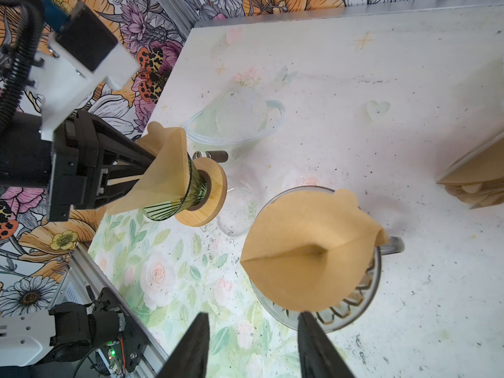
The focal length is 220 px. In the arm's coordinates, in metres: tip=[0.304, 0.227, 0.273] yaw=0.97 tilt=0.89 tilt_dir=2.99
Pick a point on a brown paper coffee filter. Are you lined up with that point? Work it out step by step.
Brown paper coffee filter: at (312, 240)
Going straight down, the gripper lands at: (305, 301)
Offset right in the picture: about -0.001 m
Offset up in the picture: about 0.049 m
Picture right, in the arm's axes = (cos(yaw), sin(yaw)) = (cos(0.97), sin(0.97)) = (0.565, 0.825)
Picture up, in the arm's axes = (-sin(yaw), cos(yaw)) = (-0.825, 0.565)
Move = offset right * picture right + offset up * picture up = -0.001 * (0.565, 0.825) + 0.049 * (-0.825, 0.565) = (-0.041, 0.027) m
Goal = tip + move = (0.304, 0.227) + (-0.041, 0.027) = (0.263, 0.254) m
Distance to move = sqrt((-0.041)^2 + 0.027^2) = 0.049 m
Lined up (within 0.02 m)? 0.049 >= 0.02, so no
